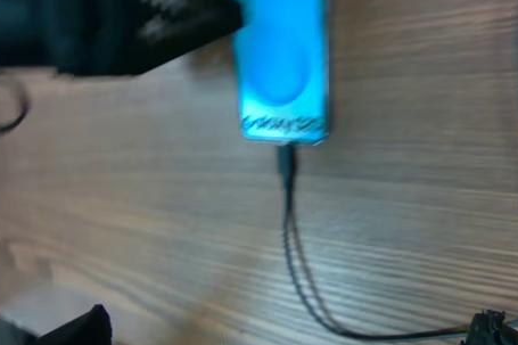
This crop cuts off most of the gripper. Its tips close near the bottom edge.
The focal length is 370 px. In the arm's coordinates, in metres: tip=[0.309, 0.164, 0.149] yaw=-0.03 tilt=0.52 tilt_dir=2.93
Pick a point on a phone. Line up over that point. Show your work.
Phone: pixel (281, 41)
Going straight down, the gripper lands at: (418, 176)
Gap right in the image ~ -0.091 m
Gap up in the image ~ 0.078 m
Image right, in the arm's axes = (cos(yaw), sin(yaw)) = (cos(-0.03), sin(-0.03)) = (1.000, -0.030)
Image up, in the arm's axes = (-sin(yaw), cos(yaw)) = (0.030, 1.000)
Move = gap right * image right + gap up * image up = -0.091 * (1.000, -0.030) + 0.078 * (0.030, 1.000) = (-0.089, 0.081) m
Goal = tip + move = (0.309, 0.164) + (-0.089, 0.081) = (0.220, 0.245) m
Length of the move = sqrt((-0.089)**2 + 0.081**2) = 0.120 m
Lined up to begin with (within 0.02 m)? 0.120 >= 0.02, so no
